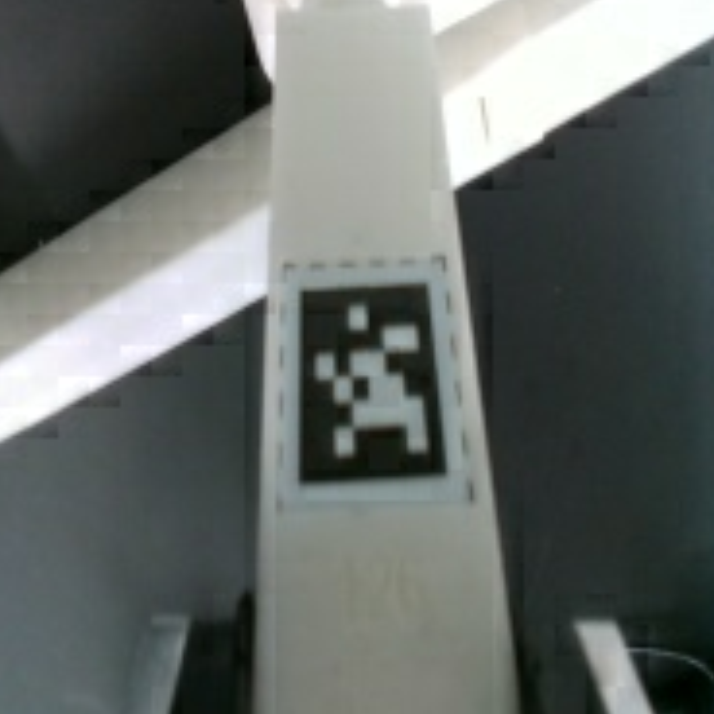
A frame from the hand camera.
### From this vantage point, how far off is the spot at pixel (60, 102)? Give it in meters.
0.205 meters

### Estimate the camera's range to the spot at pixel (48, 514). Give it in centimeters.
30.2 centimeters

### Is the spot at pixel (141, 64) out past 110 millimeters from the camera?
Yes

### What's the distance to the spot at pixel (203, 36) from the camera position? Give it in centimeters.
19.8 centimeters

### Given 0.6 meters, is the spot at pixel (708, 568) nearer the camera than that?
Yes

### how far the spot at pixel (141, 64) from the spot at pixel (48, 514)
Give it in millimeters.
163 millimeters

